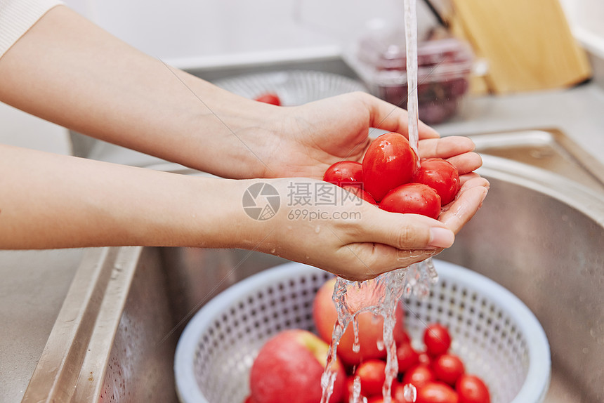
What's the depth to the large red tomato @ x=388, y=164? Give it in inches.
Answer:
19.6 inches
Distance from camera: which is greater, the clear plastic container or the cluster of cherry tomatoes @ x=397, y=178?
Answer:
the clear plastic container
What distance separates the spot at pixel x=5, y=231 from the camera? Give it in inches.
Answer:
16.5 inches
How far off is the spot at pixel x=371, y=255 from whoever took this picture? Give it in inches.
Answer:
18.0 inches
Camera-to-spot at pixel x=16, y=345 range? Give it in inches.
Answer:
20.1 inches
